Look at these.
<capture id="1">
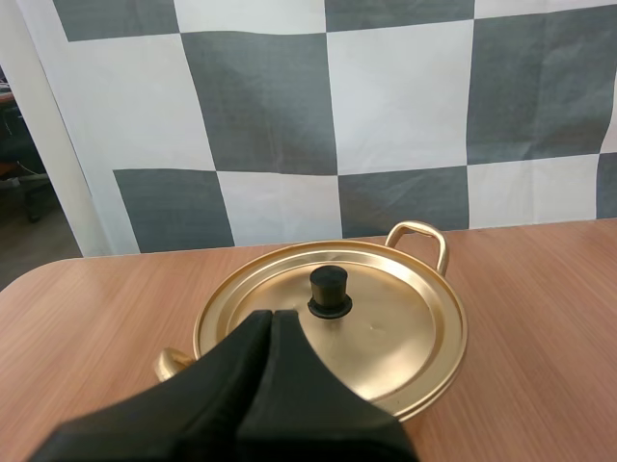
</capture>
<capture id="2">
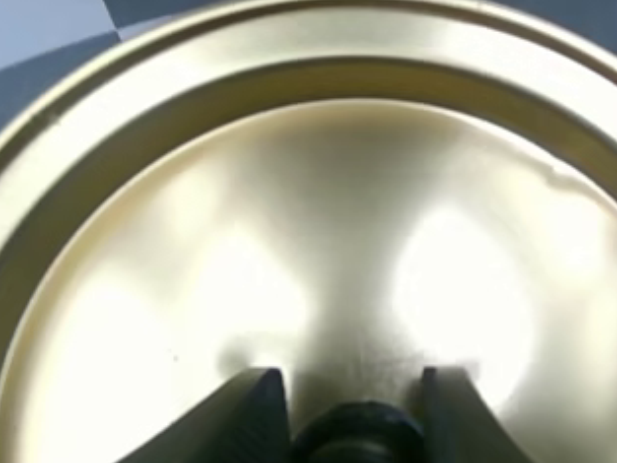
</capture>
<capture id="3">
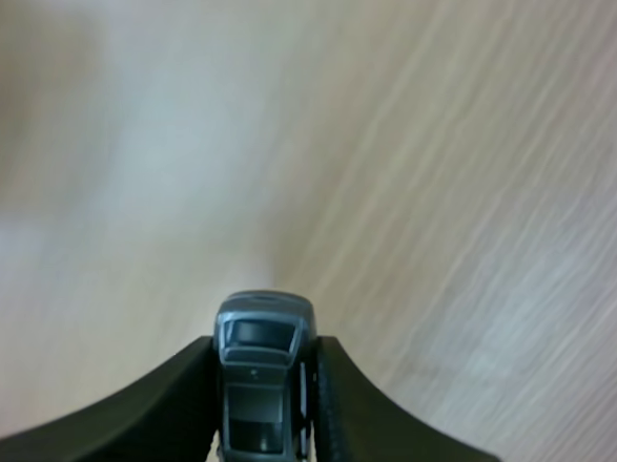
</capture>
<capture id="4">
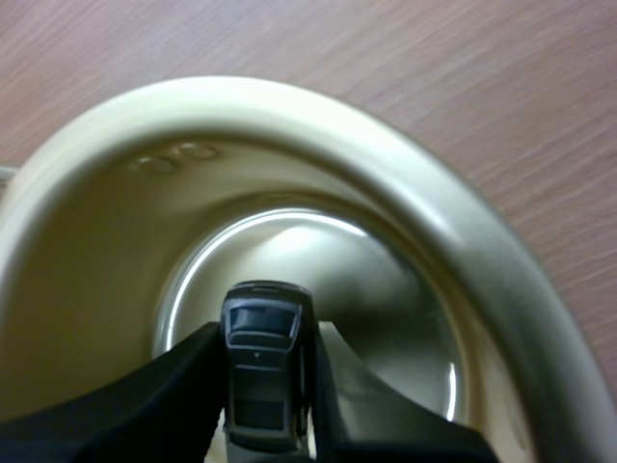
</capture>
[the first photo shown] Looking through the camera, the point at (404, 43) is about forty-one centimetres away.
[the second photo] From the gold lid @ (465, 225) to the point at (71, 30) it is thirty-three centimetres.
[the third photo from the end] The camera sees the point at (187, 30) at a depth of fifteen centimetres.
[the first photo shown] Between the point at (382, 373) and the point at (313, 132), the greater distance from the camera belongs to the point at (313, 132).
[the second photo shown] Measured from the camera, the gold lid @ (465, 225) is fifteen centimetres away.
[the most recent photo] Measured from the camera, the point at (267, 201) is fourteen centimetres away.
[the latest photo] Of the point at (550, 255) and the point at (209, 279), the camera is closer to the point at (550, 255).
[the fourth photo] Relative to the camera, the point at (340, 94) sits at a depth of fourteen centimetres.
